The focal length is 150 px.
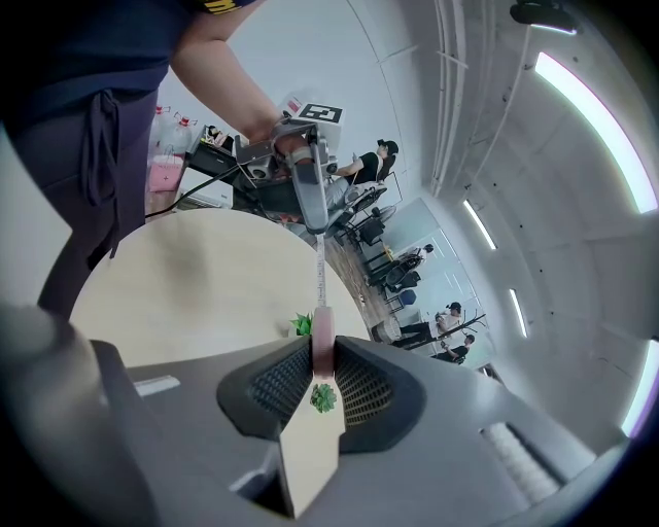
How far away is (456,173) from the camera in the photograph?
2732mm

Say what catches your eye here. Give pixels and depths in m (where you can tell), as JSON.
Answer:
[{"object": "pink case", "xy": [321, 348], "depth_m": 0.090}, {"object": "tape", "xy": [319, 275]}]

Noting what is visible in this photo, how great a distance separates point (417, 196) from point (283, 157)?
487.9 centimetres

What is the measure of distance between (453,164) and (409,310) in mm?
3902

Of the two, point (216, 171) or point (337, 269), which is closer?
point (216, 171)

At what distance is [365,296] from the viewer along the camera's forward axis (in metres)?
3.119

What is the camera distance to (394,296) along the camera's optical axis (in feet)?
13.565

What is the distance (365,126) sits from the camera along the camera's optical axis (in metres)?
1.693

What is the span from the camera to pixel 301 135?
0.161 meters

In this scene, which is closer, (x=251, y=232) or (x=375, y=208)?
(x=251, y=232)

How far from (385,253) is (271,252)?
13.061 feet

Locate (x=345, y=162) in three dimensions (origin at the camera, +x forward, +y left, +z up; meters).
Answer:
(2.183, -0.282, 1.532)

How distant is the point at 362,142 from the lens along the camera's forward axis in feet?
6.384

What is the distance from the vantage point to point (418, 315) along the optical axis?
386.4 cm

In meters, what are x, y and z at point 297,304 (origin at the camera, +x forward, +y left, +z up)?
(0.489, 0.099, -0.144)

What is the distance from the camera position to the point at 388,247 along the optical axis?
12.759 feet

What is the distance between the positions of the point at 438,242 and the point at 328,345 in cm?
472.0

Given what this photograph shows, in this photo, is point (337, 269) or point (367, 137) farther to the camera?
point (337, 269)
